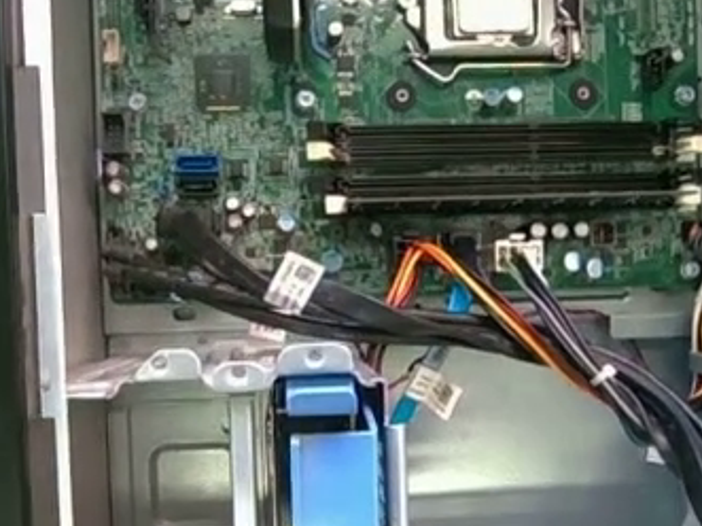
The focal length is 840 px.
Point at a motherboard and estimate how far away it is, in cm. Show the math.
Pixel: (395, 24)
Edges: (100, 48), (696, 48)
Size in the image = 696 - 100 = 596 px
Physical size ≈ 24.3 cm
Depth = focal length · physical size / size in the image = 840 · 24.3 / 596 = 34.2 cm
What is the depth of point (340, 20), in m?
0.34
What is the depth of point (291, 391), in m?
0.20
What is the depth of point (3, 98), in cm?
17.5
